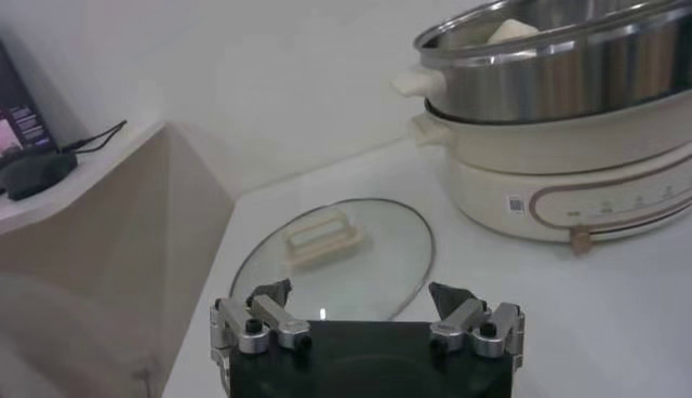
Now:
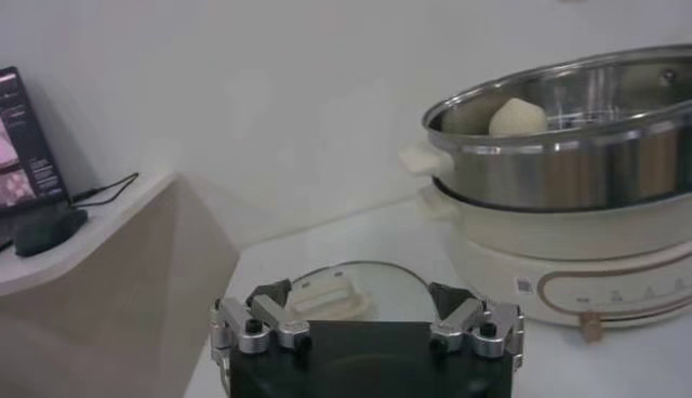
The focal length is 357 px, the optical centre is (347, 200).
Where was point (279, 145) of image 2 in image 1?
[269, 87]
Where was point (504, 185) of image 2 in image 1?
[497, 98]
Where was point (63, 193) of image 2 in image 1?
[51, 143]
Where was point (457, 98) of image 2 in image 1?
[451, 23]
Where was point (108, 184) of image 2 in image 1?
[97, 134]
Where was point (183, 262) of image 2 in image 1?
[179, 212]
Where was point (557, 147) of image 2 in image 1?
[551, 50]
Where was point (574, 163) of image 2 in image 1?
[569, 66]
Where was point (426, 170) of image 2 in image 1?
[417, 90]
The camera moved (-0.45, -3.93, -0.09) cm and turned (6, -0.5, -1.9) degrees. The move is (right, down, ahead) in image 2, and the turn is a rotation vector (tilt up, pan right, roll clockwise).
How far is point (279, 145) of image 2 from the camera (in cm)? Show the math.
Match in image 1: (269, 87)
Lens distortion: small
Without the rotation = (269, 87) rotated by (-6, 0.5, 1.9) degrees = (277, 125)
Parallax in y = 125 − 145 = -20 px
Pixels from centre = 125 − 200 = -75 px
Depth = (focal length × move down − pixels from centre × move ahead) ÷ parallax = (357 × (-3.93) − (-75) × (-0.09)) ÷ (-20) = (-1403.01 − 6.75) ÷ (-20) = -1409.76 ÷ (-20) = 70.5 cm
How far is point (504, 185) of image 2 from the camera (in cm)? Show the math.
Match in image 1: (497, 98)
Lens distortion: small
Without the rotation = (497, 98) rotated by (-6, 0.5, 1.9) degrees = (500, 142)
Parallax in y = 142 − 185 = -43 px
Pixels from centre = 142 − 200 = -58 px
Depth = (focal length × move down − pixels from centre × move ahead) ÷ parallax = (357 × (-3.93) − (-58) × (-0.09)) ÷ (-43) = (-1403.01 − 5.22) ÷ (-43) = -1408.23 ÷ (-43) = 32.7 cm
